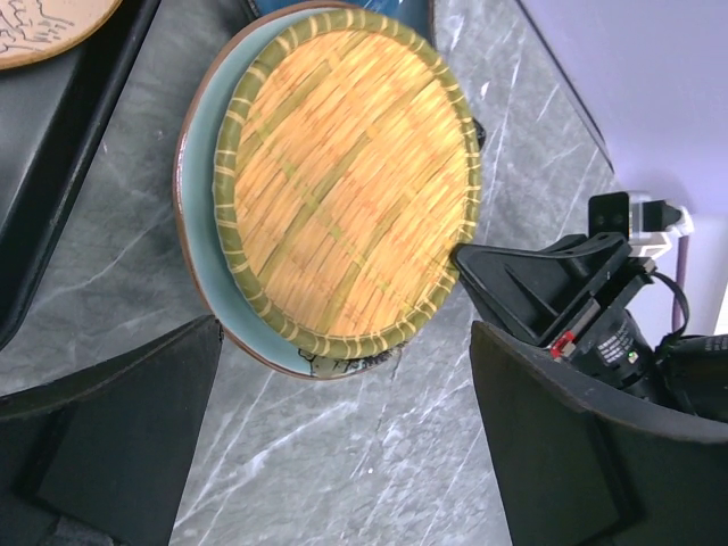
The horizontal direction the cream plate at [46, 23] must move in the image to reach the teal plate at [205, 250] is right.
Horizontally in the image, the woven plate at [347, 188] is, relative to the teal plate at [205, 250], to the right.
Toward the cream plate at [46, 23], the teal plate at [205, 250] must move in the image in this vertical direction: up.
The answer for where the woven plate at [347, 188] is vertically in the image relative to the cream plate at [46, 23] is down.
